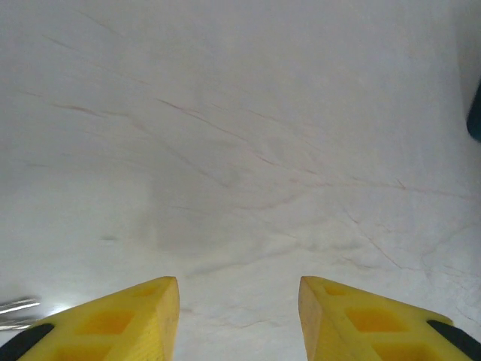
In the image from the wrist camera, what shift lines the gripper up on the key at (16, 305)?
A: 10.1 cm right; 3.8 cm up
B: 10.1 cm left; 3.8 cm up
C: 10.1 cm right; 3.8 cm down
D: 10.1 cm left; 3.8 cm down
D: 10.1 cm left; 3.8 cm down
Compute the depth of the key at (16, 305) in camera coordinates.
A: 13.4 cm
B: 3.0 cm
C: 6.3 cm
A: 13.4 cm
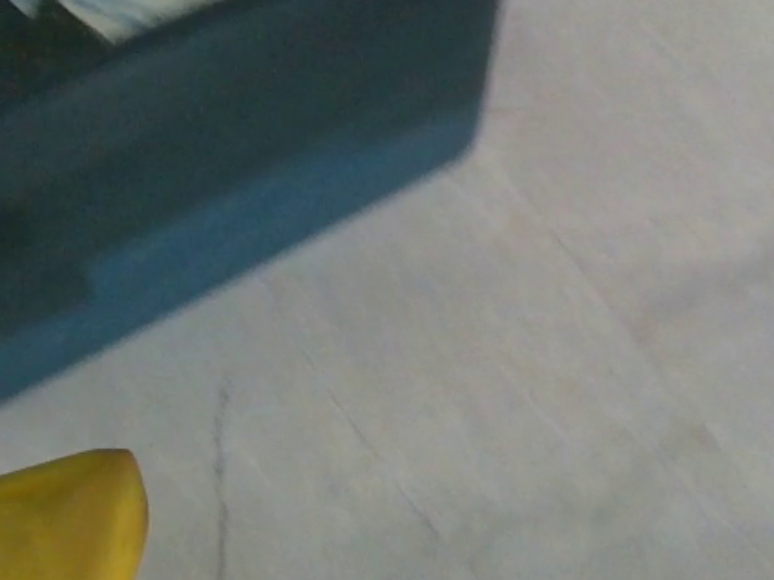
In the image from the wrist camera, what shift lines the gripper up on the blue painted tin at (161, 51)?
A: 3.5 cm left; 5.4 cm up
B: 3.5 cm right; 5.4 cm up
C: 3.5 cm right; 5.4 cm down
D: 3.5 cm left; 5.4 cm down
A: 3.5 cm left; 5.4 cm up
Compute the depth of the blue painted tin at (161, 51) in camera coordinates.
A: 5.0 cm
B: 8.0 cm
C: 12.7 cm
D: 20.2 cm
B: 8.0 cm
